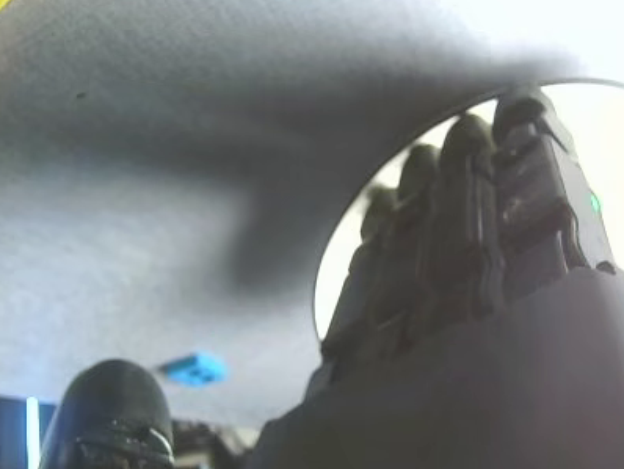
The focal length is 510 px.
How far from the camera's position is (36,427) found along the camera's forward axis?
0.57 meters

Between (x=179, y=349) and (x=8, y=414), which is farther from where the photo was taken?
(x=8, y=414)

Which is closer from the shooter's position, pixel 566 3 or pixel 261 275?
pixel 566 3

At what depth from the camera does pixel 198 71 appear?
149mm

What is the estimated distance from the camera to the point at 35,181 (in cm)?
17.0

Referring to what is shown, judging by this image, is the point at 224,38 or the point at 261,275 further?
the point at 261,275

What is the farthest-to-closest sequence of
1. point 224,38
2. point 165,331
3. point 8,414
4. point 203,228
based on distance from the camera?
1. point 8,414
2. point 165,331
3. point 203,228
4. point 224,38

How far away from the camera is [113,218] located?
19.6 centimetres

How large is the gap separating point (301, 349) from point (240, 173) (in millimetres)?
217

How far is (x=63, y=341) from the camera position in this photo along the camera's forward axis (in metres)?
0.27

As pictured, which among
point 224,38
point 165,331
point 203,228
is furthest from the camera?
point 165,331

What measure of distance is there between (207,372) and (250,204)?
18.5 centimetres

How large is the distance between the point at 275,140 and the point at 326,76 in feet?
0.10

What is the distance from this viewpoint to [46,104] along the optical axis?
14.7 centimetres

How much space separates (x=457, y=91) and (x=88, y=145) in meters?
0.12

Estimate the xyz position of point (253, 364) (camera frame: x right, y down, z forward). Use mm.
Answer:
(-44, 97, 382)

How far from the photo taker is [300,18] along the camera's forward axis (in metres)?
0.14

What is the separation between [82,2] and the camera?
0.13 meters

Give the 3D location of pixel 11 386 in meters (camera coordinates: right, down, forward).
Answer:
(-0.172, 0.088, 0.302)

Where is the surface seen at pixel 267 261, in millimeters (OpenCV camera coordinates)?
(-22, 13, 251)

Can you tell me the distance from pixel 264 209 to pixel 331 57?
7.6 cm

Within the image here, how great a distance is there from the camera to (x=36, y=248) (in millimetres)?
200

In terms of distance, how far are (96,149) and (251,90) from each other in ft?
0.17
